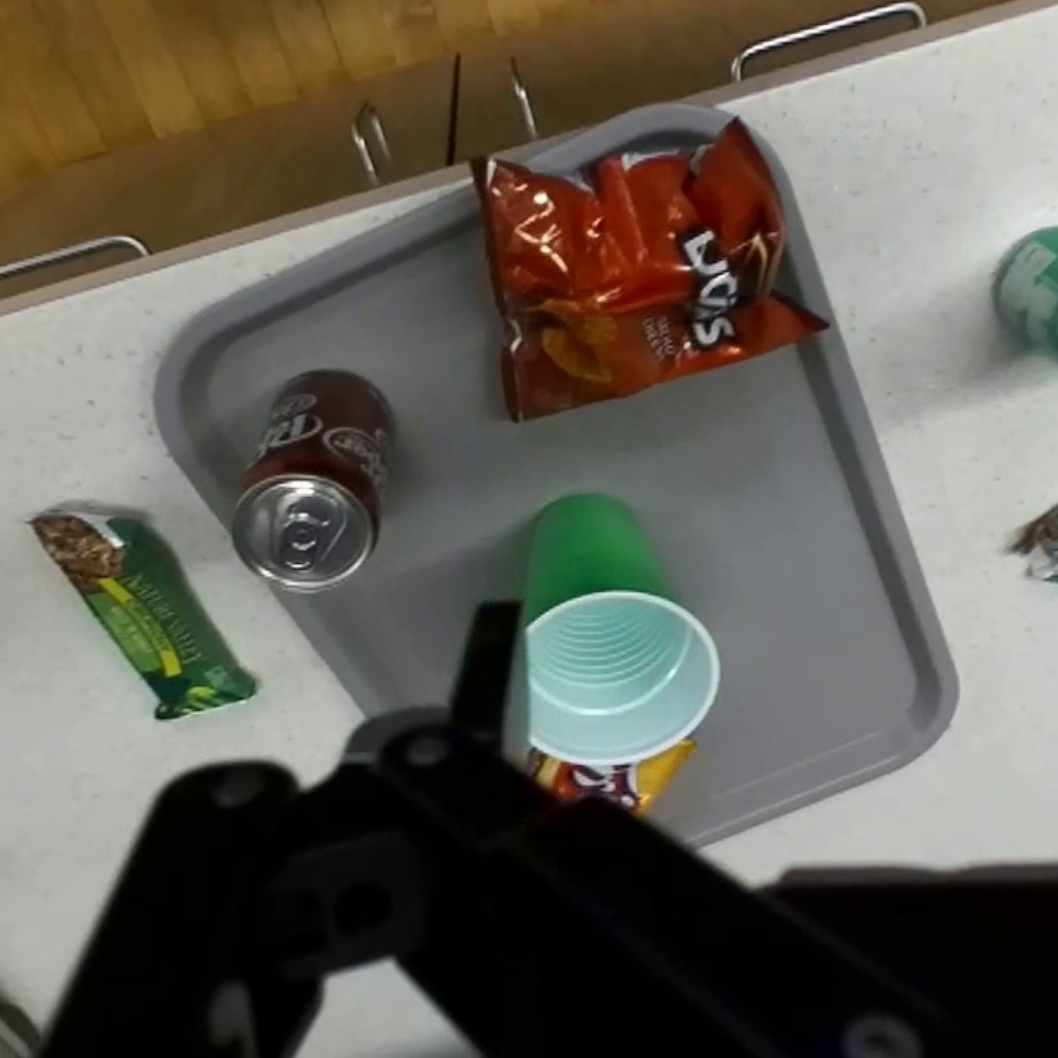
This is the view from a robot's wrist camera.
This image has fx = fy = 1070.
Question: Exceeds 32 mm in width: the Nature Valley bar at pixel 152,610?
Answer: Yes.

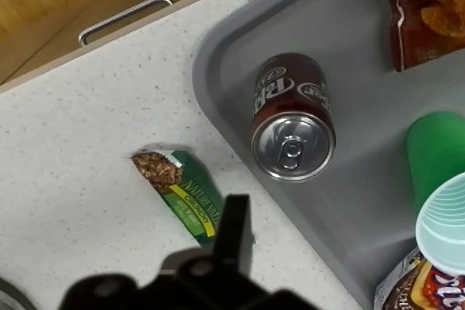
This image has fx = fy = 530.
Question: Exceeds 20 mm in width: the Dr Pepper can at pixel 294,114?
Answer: Yes.

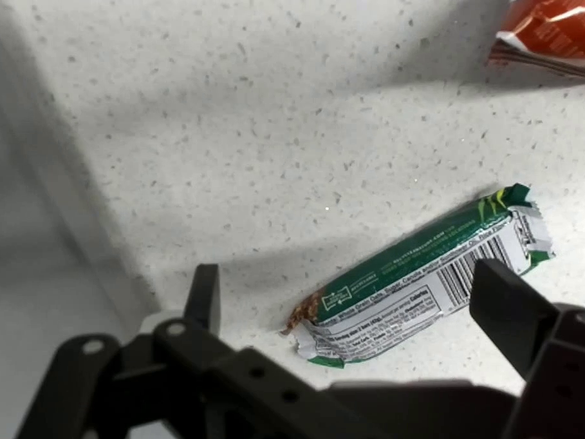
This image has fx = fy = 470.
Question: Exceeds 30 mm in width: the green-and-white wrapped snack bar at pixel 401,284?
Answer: Yes.

